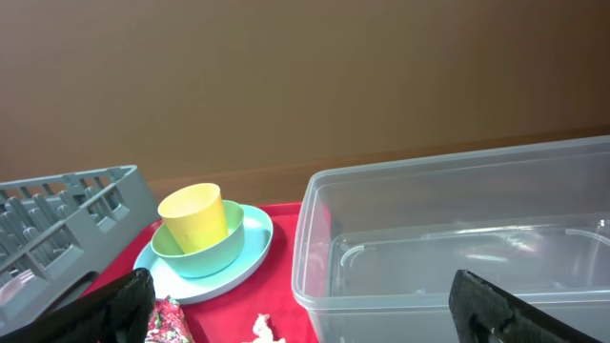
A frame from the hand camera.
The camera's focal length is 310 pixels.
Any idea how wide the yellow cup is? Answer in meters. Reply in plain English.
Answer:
Maybe 0.066 m.
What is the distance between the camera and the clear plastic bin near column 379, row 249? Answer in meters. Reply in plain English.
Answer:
It's 0.360 m away.
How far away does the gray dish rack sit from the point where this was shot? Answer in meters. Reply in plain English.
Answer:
Somewhere near 0.369 m.
